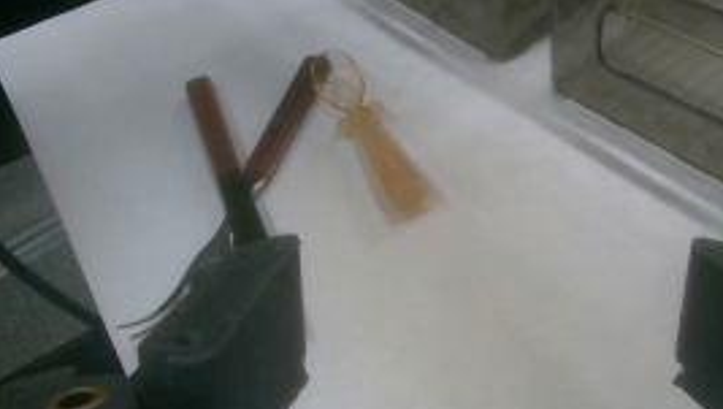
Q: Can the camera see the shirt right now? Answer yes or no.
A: no
